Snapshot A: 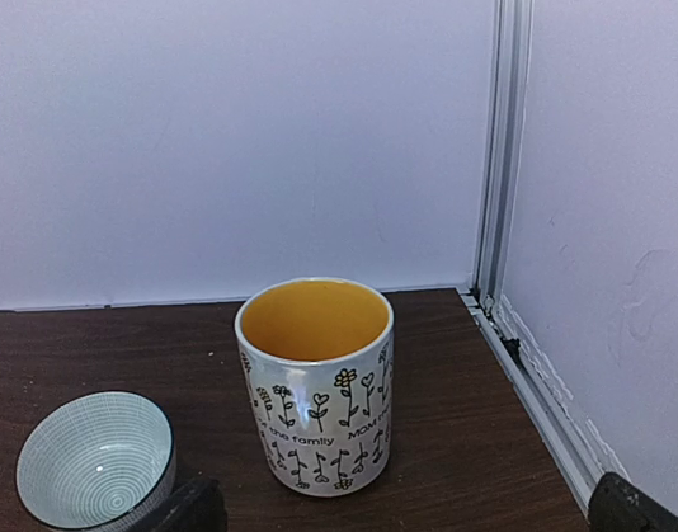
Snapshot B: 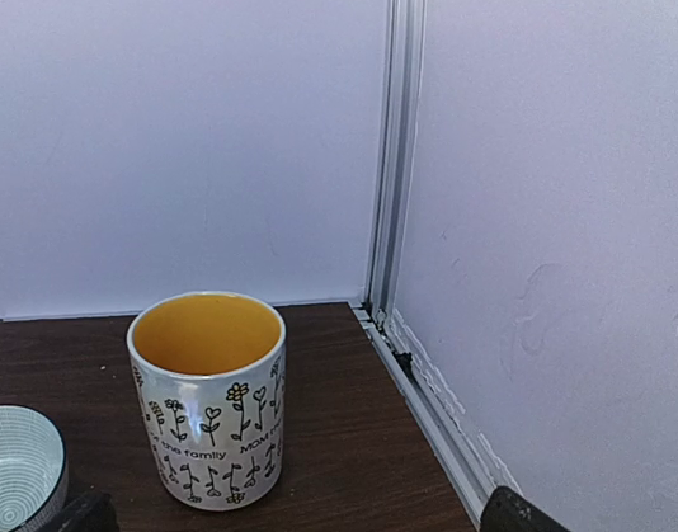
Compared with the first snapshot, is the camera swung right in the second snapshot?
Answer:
yes
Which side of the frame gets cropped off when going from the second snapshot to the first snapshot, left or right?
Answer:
right
